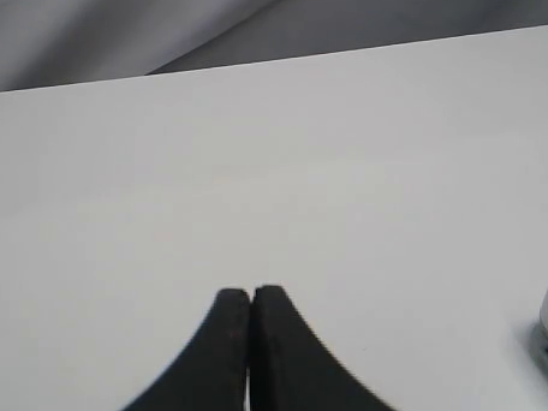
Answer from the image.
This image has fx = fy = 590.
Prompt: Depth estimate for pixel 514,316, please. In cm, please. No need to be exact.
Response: 34 cm

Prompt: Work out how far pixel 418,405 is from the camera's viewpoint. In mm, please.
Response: 298 mm

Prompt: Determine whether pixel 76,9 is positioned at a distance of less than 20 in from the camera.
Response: No

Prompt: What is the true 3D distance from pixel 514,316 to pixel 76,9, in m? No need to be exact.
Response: 0.73 m

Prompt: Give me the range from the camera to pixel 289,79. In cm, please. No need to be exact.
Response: 62 cm

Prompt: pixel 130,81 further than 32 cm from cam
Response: Yes

